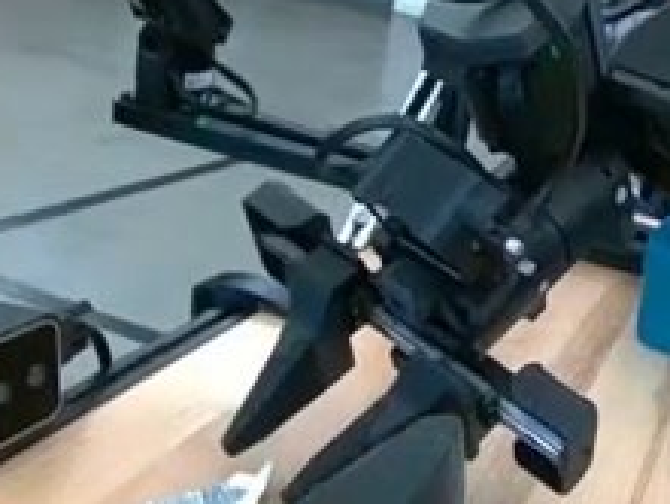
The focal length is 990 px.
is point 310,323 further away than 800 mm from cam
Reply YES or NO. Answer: NO
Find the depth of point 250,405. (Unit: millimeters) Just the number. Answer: 399
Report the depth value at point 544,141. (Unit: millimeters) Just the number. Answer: 403
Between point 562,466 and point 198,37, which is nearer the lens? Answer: point 562,466
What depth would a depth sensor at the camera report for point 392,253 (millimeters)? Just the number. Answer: 410
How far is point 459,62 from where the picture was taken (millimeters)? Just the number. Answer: 390
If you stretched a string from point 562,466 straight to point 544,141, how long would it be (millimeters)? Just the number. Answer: 134
